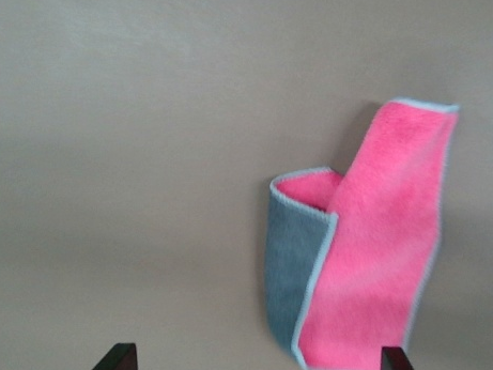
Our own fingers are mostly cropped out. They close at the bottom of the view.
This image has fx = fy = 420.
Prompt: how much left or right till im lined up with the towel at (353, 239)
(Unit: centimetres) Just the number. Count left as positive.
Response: -5.9

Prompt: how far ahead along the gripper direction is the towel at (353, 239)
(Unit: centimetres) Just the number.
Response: 14.8

